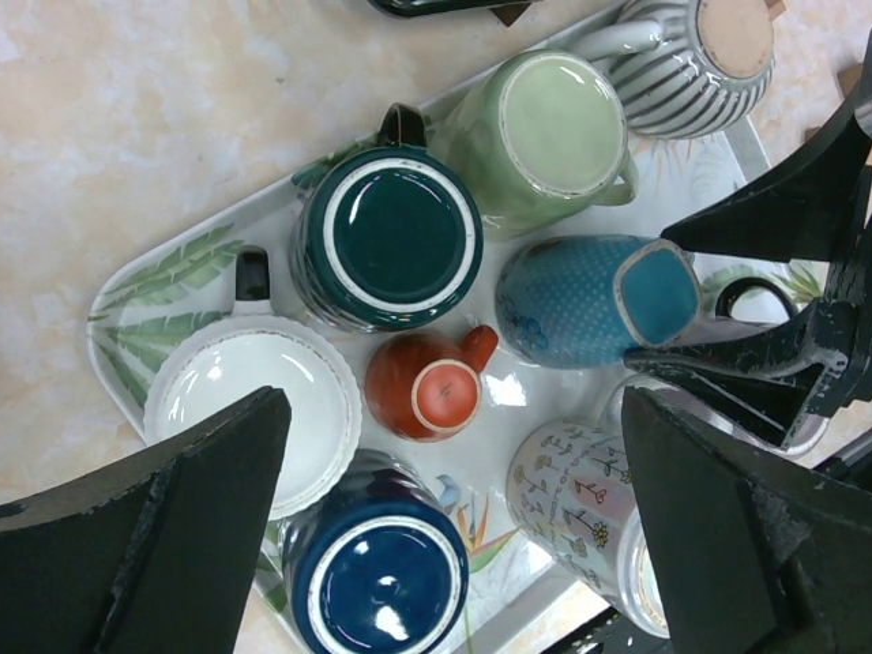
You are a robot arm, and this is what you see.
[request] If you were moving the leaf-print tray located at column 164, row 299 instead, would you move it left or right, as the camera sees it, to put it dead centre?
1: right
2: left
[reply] 1
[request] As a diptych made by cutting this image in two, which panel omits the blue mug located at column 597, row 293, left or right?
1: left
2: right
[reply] 1
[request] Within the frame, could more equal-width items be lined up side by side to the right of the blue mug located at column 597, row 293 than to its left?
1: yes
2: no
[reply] 2
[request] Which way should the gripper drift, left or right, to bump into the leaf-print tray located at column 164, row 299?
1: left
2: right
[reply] 1
